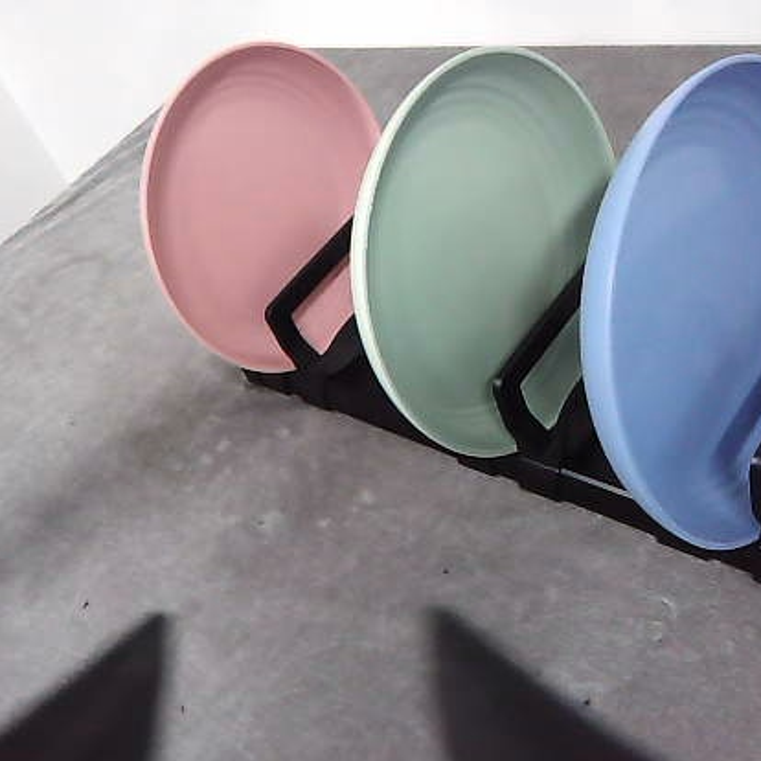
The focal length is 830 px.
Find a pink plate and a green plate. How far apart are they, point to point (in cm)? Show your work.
Pink plate: pixel (261, 146), depth ~ 53.1 cm
Green plate: pixel (493, 157), depth ~ 42.6 cm
Gap in the image plane ~ 13.0 cm
Depth gap = 53.1 - 42.6 = 10.5 cm
Straight-line distance = sqrt(gap in the image plane**2 + depth gap**2) = sqrt(13.0**2 + 10.5**2) = 16.7 cm
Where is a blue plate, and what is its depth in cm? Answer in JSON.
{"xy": [723, 265], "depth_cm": 36.8}
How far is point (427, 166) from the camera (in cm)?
39.9
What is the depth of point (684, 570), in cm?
39.3
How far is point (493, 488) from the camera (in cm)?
46.3
